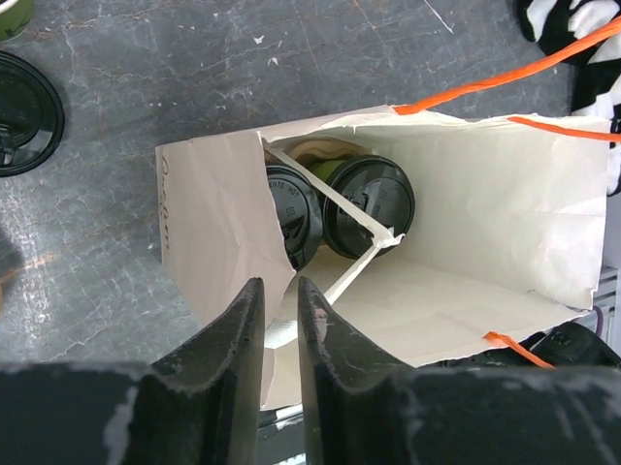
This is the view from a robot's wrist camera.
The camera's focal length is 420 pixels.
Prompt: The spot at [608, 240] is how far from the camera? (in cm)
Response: 77cm.

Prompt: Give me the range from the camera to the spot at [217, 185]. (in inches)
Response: 8in.

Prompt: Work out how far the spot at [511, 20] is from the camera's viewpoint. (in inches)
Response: 22in.

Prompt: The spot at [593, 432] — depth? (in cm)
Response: 3cm.

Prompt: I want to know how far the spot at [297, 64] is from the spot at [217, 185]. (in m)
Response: 0.27m.

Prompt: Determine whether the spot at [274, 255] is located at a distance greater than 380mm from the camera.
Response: No.

